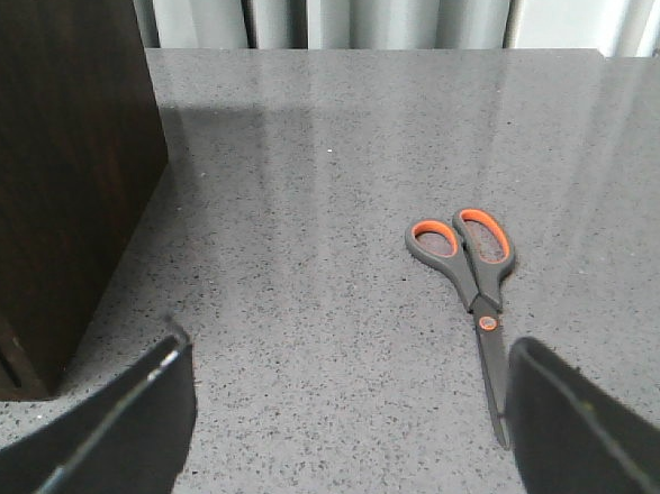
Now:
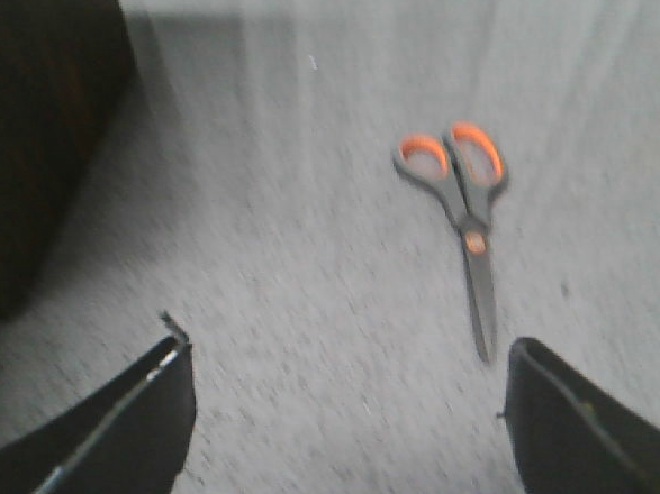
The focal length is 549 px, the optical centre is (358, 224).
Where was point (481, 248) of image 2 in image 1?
[493, 326]
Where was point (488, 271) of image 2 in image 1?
[502, 351]
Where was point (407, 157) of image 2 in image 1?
[419, 239]
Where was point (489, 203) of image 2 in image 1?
[499, 283]
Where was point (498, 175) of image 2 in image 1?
[507, 257]
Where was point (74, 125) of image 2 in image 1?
[111, 211]
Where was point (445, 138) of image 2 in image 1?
[455, 221]
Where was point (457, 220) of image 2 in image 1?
[468, 299]
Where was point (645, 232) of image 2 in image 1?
[653, 314]
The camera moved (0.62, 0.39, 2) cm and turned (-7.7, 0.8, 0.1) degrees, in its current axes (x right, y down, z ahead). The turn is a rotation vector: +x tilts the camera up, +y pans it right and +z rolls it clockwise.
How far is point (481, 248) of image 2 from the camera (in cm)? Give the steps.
Match in image 1: (493, 326)
Lens distortion: small
With the camera's turn undone = (493, 326) rotated by (7.7, -0.8, -0.1) degrees = (483, 251)
Shift in y = 251 - 248 = 3 px, too small to triangulate
Estimated depth: about 33.9 cm
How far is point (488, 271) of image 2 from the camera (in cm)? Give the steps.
Match in image 1: (502, 351)
Lens distortion: small
With the camera's turn undone = (502, 351) rotated by (7.7, -0.8, -0.1) degrees = (491, 275)
Shift in y = 275 - 271 = 4 px, too small to triangulate
Estimated depth: about 33.1 cm
